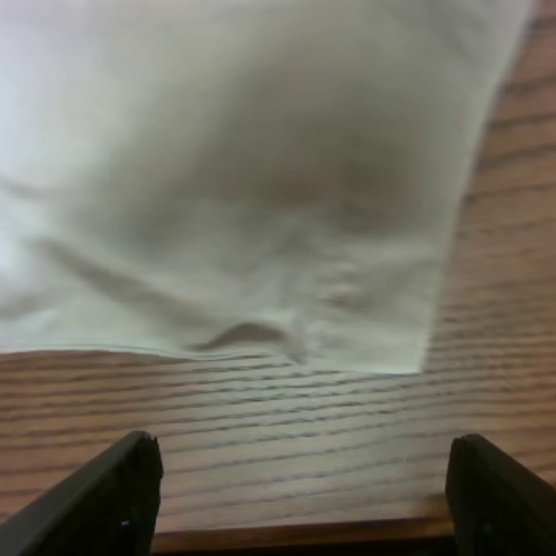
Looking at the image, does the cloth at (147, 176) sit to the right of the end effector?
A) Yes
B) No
B

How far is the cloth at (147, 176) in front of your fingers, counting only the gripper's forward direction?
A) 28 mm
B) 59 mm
B

